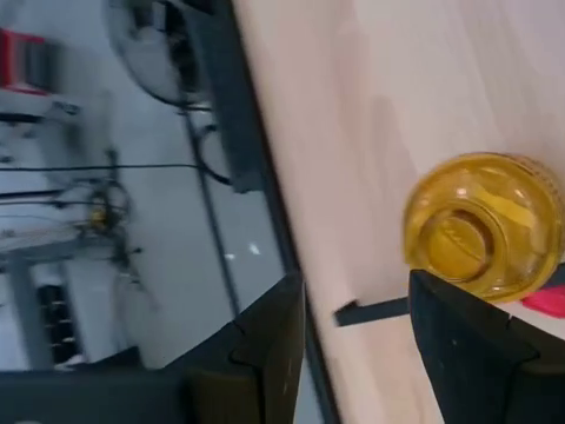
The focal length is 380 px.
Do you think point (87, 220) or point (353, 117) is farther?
point (87, 220)

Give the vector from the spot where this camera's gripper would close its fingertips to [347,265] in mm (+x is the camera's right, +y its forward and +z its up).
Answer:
(31, 185, -21)

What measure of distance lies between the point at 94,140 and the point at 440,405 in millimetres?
2835

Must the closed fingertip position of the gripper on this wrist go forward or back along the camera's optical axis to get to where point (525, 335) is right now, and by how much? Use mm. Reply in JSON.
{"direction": "back", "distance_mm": 46}

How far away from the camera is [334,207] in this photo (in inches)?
11.58

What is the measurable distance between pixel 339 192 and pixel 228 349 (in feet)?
0.77

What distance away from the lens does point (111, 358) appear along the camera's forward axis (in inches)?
98.24

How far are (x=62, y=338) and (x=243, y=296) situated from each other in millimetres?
1351

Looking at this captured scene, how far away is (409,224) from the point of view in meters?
0.13

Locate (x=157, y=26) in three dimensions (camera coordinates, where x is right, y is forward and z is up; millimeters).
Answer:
(-410, 1301, 613)

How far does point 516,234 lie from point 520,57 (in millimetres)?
134

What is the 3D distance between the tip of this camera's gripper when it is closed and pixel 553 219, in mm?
89

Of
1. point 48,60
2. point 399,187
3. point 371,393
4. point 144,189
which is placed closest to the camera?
point 399,187

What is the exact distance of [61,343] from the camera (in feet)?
7.94

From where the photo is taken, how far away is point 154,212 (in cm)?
224.6

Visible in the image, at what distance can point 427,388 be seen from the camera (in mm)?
415

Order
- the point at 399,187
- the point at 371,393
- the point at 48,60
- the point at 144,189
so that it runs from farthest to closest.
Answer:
1. the point at 48,60
2. the point at 144,189
3. the point at 371,393
4. the point at 399,187

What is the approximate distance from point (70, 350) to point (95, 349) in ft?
0.52

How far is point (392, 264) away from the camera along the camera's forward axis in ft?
0.88

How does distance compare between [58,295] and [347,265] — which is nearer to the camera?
[347,265]

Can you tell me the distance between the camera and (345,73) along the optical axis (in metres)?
0.28

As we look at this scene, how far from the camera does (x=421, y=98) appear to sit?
0.24m

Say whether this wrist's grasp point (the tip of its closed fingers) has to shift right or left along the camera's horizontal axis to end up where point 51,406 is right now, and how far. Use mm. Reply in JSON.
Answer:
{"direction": "left", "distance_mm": 42}

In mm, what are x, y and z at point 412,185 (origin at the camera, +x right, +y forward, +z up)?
(89, 252, 18)

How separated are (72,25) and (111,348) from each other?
6.979ft

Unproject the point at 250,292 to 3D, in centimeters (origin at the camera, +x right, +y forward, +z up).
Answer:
(-14.8, 181.2, -38.0)

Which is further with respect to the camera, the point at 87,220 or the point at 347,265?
the point at 87,220
